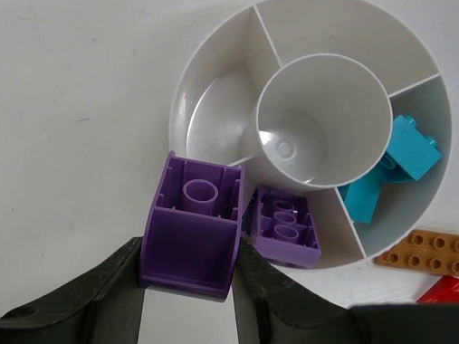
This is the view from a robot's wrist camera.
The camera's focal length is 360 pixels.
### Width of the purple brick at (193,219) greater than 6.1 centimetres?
No

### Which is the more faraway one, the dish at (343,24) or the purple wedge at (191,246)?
dish

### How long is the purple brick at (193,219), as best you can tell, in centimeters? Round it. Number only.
5

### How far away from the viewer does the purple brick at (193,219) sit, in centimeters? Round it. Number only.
12

